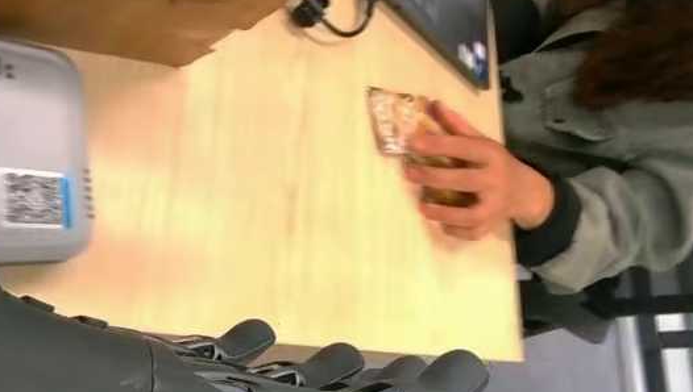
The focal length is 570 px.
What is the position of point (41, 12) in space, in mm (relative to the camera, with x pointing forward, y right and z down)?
(241, -130, -78)

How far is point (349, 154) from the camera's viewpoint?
435mm

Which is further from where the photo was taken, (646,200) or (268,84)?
(646,200)

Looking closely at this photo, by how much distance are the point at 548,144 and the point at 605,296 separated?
42.5 centimetres

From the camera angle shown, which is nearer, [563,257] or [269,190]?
[269,190]

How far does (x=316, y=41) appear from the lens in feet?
1.424

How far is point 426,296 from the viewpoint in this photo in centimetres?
47.2

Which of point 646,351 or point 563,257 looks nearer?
point 563,257

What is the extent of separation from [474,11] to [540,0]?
327 millimetres

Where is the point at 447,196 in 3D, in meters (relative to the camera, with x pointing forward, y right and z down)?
(0.507, 0.089, 0.001)

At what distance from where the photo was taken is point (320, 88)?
0.425 meters

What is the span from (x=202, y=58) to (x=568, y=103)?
58.7 cm

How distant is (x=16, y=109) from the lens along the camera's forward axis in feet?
0.742

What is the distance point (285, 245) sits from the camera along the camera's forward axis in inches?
14.27

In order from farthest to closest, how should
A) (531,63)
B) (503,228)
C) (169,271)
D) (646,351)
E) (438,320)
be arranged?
1. (646,351)
2. (531,63)
3. (503,228)
4. (438,320)
5. (169,271)

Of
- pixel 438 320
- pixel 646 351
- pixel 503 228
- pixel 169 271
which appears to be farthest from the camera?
pixel 646 351

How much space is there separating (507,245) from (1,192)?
50.0cm

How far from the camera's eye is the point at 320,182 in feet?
1.322

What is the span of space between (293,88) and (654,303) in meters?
0.911

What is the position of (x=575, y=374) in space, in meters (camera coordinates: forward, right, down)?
(2.928, 1.187, 0.930)

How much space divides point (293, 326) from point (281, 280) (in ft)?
0.098

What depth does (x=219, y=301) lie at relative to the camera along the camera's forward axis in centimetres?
31.3

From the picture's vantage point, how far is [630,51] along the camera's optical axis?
2.399 ft
